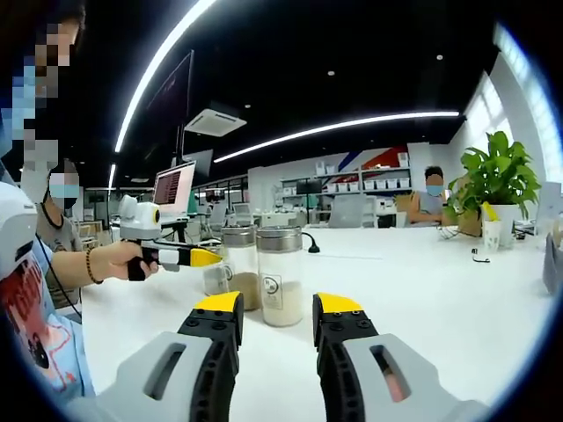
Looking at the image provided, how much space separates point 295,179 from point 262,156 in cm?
121.8

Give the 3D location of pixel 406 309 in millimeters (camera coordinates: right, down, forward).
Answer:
(172, 136, 181)

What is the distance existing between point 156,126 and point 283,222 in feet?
10.845

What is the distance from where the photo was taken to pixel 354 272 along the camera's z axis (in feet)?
1.167

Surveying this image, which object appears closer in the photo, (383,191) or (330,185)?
(383,191)

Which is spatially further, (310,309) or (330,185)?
(330,185)

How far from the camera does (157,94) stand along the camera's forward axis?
69.7cm

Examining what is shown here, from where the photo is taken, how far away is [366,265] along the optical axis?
1.305ft

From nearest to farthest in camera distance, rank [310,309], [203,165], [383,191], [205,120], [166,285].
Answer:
[310,309], [166,285], [203,165], [205,120], [383,191]

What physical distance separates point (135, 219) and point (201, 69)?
2542 millimetres

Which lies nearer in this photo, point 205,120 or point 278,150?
point 205,120

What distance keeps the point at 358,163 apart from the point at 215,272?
546.5 cm

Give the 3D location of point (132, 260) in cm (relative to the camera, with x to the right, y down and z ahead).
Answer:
(-24.6, 8.4, 22.8)

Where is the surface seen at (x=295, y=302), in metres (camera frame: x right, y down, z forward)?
(0.018, 0.110, 0.200)

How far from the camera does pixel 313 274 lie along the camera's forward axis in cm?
37.4

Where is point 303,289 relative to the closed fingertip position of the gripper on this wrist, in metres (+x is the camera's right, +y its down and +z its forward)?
(0.030, 0.084, 0.175)

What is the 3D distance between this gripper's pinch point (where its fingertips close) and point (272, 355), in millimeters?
90

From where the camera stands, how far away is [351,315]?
3.04 inches

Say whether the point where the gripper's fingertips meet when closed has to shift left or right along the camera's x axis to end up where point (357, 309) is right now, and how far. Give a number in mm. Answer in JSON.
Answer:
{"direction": "right", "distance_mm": 30}

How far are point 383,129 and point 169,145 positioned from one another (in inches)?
209.41

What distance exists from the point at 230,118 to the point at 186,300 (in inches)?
128.07

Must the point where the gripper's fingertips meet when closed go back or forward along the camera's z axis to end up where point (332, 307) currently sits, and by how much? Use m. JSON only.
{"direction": "back", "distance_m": 0.041}

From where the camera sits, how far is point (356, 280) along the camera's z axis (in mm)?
319

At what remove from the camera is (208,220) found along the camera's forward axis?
10.689 ft

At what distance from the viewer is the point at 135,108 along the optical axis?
1953 mm

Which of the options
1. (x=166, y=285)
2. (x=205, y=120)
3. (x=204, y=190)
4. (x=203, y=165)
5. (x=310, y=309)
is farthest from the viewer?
(x=204, y=190)

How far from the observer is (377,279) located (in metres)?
0.305
